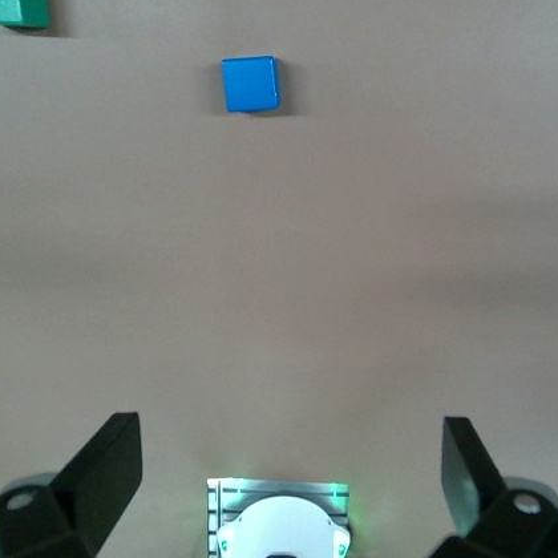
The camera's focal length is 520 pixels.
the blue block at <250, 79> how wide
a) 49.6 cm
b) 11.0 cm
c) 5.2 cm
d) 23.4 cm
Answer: c
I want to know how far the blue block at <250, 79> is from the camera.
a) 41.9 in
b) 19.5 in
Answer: b
